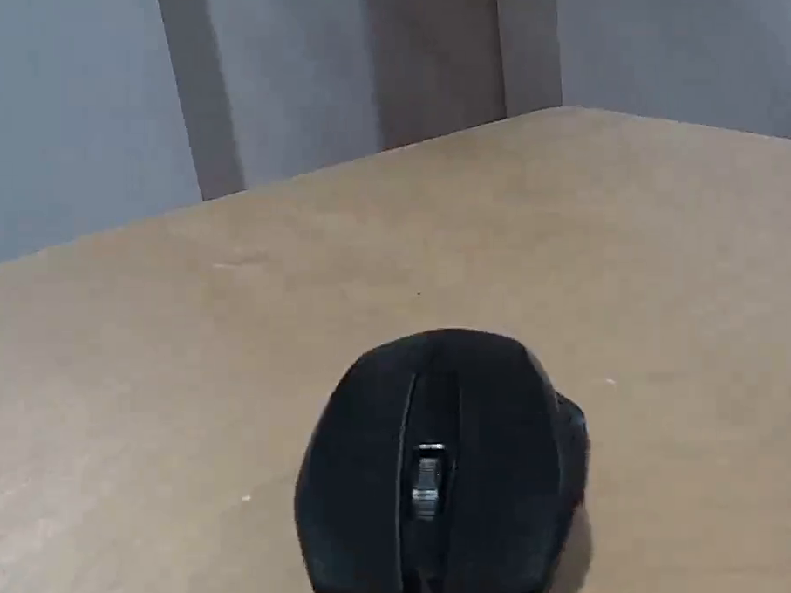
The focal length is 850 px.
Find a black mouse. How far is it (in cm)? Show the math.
Position in the image: (440, 481)
Opposite edges: (307, 448), (574, 513)
Apparent size = sqrt((574 - 307)^2 + (513 - 448)^2) = 275 px
Actual size: about 6.0 cm
Depth = focal length * actual size / apparent size = 850 * 6.0 / 275 = 18.5 cm
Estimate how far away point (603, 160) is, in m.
0.48
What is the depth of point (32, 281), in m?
0.42
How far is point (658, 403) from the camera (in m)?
0.25
